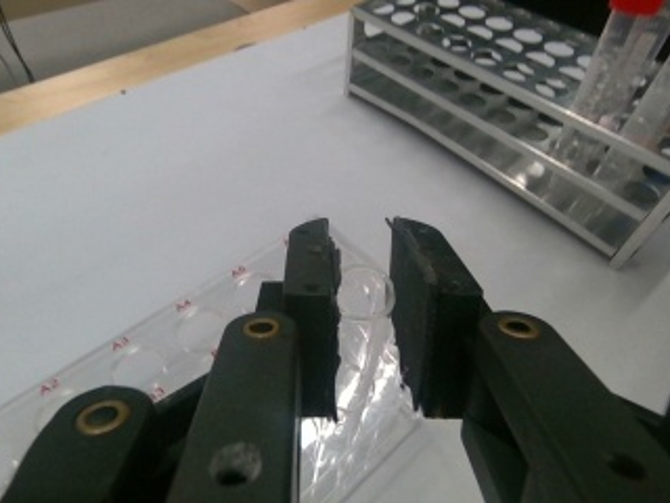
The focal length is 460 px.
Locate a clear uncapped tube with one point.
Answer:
[363, 294]

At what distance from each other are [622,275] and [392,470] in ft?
0.599

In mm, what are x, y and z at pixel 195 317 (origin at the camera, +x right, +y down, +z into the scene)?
(-50, 23, 160)

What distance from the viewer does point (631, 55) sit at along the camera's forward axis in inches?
9.19

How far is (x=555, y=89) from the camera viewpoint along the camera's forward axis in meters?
0.271

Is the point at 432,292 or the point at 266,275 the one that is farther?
the point at 266,275

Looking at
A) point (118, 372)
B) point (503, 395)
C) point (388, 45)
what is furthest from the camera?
point (388, 45)

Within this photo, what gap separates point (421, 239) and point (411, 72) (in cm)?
26.9

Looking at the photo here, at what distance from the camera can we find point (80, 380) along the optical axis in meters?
0.140

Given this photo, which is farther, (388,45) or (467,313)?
(388,45)

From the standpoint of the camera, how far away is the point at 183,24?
1.982 m

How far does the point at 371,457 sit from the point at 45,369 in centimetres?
16.1

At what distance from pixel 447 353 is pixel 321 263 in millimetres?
29

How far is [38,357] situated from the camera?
0.218 m

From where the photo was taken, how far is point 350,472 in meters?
0.193

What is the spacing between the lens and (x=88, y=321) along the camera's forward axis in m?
0.232

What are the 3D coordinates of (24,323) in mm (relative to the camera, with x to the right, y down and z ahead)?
(-163, 38, 229)

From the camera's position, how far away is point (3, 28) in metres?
1.178
